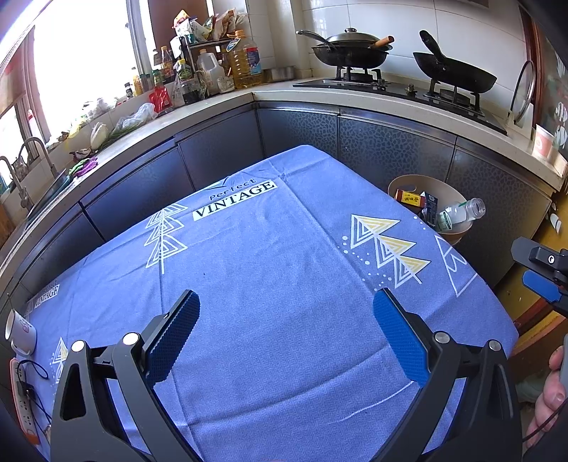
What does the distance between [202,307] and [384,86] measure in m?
0.785

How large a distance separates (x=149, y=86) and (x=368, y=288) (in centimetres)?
131.7

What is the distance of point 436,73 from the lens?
428 millimetres

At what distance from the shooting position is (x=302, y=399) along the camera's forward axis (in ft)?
0.583

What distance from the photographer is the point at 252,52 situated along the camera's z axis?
80.5 centimetres

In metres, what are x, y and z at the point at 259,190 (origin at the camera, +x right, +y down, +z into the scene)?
(-0.051, -0.083, 0.423)

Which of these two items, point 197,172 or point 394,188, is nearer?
point 394,188

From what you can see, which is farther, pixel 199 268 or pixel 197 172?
pixel 197 172

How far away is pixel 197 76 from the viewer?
84.8 cm

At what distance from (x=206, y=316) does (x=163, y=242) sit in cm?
18.3

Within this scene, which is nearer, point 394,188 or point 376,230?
point 376,230

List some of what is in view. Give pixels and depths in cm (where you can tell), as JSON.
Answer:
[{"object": "dark carton", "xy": [430, 210], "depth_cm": 39.9}, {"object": "tan bin", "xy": [458, 233]}, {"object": "red box", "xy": [411, 198], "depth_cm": 35.7}, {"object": "blue tablecloth", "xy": [270, 270], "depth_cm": 29.2}, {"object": "clear bottle", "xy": [462, 212]}]

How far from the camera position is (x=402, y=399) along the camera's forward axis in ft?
0.516

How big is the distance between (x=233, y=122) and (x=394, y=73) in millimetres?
813

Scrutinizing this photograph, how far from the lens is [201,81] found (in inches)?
33.98

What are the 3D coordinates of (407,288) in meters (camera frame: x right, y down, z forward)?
(0.158, 0.071, 0.244)

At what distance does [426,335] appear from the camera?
0.063 metres

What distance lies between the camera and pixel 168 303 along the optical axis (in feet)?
0.883
